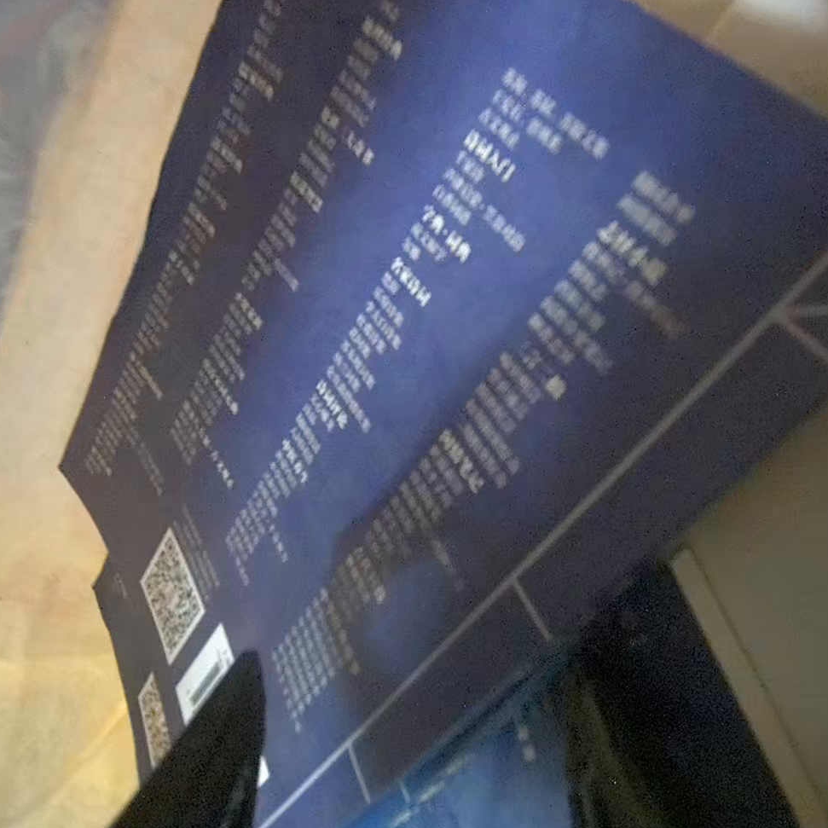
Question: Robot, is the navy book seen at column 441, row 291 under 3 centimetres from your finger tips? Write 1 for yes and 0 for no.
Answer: 0

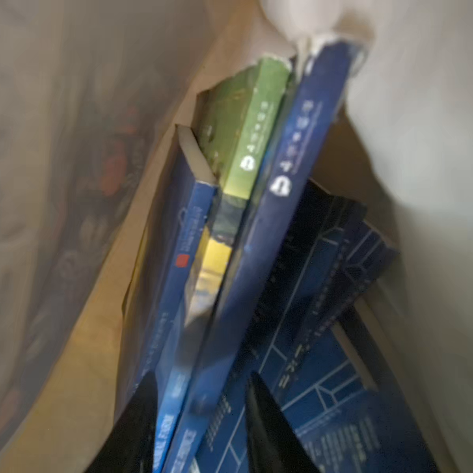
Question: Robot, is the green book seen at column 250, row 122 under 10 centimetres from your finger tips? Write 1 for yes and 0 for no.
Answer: 1

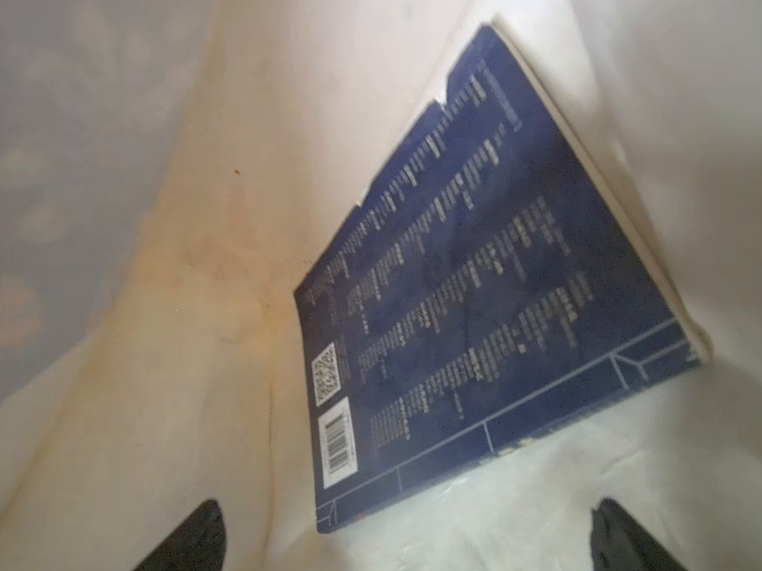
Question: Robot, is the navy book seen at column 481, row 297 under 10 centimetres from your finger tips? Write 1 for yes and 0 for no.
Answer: 1

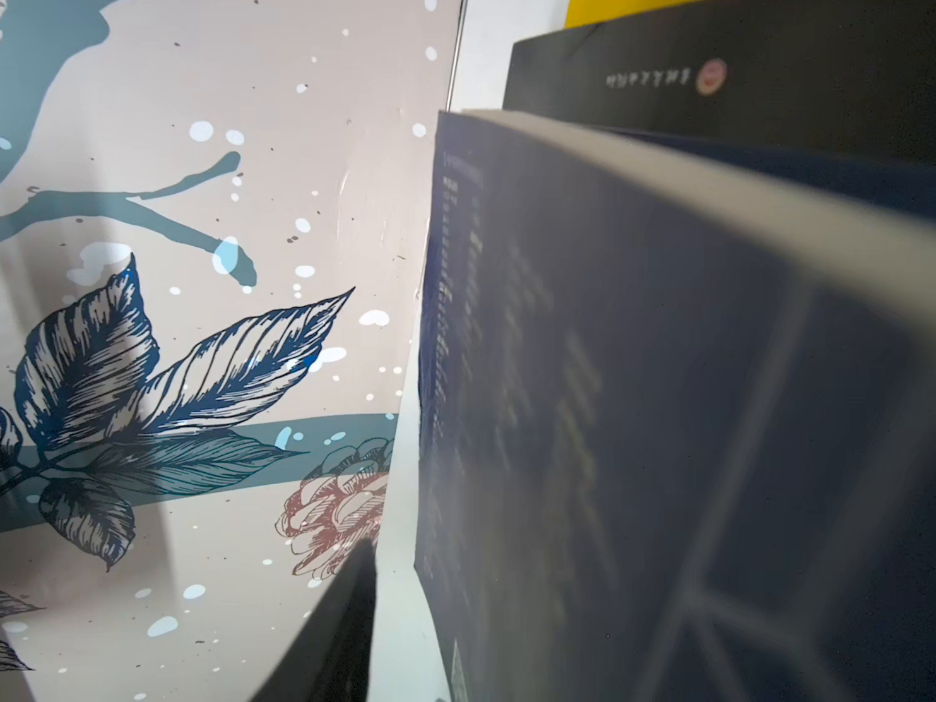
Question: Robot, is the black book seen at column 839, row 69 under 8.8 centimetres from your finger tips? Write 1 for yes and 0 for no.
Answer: 0

